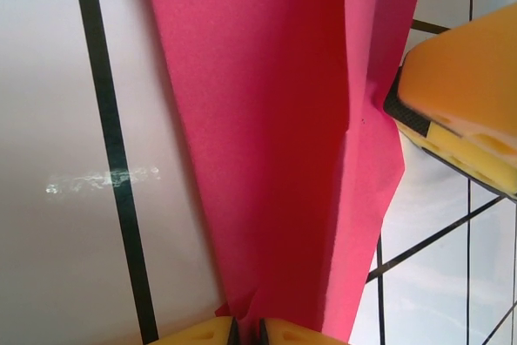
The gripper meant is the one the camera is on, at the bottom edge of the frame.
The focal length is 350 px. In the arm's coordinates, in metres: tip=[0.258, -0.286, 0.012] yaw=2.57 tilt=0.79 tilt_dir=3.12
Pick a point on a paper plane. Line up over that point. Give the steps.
Paper plane: pixel (271, 153)
Going straight down, the gripper lands at: (245, 331)
Gap right in the image ≈ 0.009 m
Gap up in the image ≈ 0.049 m
Image right, in the arm's axes = (cos(yaw), sin(yaw)) = (cos(2.57), sin(2.57)) = (-0.841, 0.541)
Image up, in the arm's axes = (-sin(yaw), cos(yaw)) = (-0.541, -0.841)
Move = gap right × image right + gap up × image up = 0.009 × (-0.841, 0.541) + 0.049 × (-0.541, -0.841) = (-0.034, -0.036) m
New position = tip + move = (0.258, -0.286) + (-0.034, -0.036) = (0.224, -0.322) m
Length of the move = √((-0.034)² + (-0.036)²) = 0.050 m
Lined up to begin with (within 0.02 m)? 0.050 ≥ 0.02, so no
